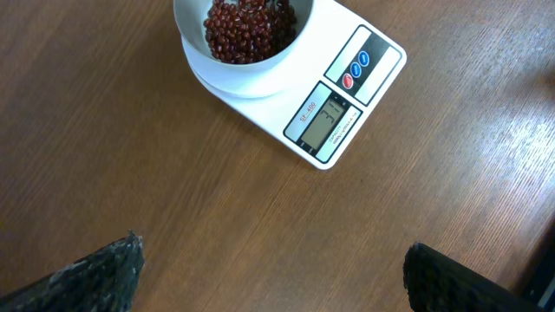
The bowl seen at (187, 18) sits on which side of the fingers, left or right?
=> Left
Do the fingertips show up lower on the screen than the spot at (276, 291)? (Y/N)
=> N
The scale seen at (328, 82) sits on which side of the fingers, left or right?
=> Right
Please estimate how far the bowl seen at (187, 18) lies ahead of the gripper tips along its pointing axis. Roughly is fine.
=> 21 cm
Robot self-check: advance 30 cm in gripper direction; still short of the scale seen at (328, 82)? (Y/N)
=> N
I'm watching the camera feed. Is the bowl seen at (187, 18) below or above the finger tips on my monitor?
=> Above
